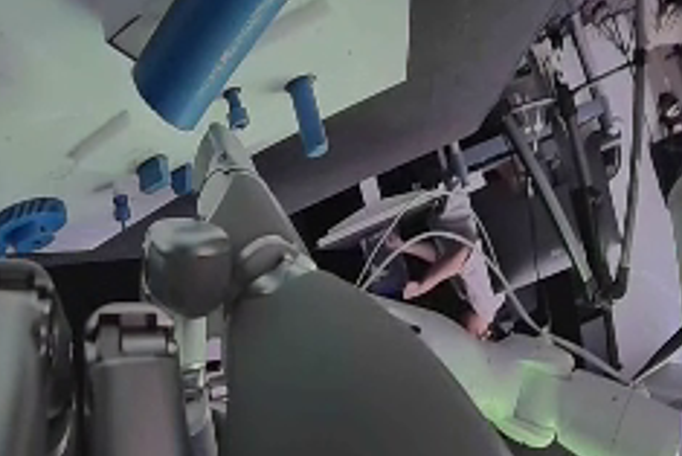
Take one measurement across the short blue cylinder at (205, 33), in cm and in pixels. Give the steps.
Real size: about 3.0 cm
Edges: (170, 9), (242, 59)
Size in pixels = sqrt((242 - 170)^2 + (59 - 9)^2) = 88 px
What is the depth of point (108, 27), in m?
0.124
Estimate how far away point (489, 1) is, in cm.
23.7
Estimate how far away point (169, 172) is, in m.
0.310
